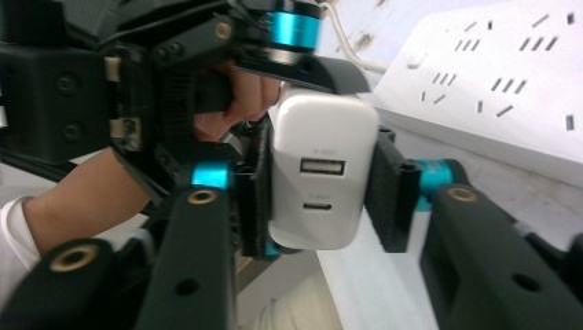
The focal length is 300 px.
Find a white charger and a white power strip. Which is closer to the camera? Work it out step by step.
White charger: pixel (325, 123), depth ≈ 8.8 cm
White power strip: pixel (480, 85), depth ≈ 16.9 cm
Comparison: 8.8 < 16.9
Closer: white charger
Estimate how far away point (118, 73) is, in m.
0.134
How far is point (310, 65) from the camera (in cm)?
9.3
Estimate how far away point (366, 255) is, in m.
0.213
